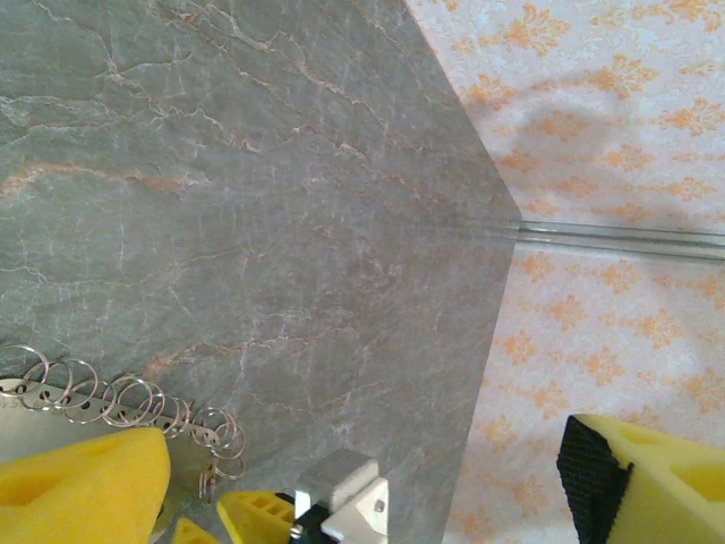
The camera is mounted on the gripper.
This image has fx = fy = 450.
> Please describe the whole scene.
A grey, marble-patterned surface with pale and rusty veins fills much of the view, and it meets walls covered in a pale pattern with orange floral motifs. A strip of trim runs along the corner where the walls meet. Yellow gripper parts show along the bottom, near a metal piece with rings along its edge and a silver block-like part.
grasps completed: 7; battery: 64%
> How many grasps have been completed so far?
7 grasps have been completed.
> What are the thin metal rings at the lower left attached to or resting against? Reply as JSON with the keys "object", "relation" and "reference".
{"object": "thin metal rings", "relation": "along the edge of", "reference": "flat metal piece with holes"}
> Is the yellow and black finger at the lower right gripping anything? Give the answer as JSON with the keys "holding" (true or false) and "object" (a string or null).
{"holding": false, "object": null}
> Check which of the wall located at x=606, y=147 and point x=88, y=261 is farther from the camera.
the wall located at x=606, y=147
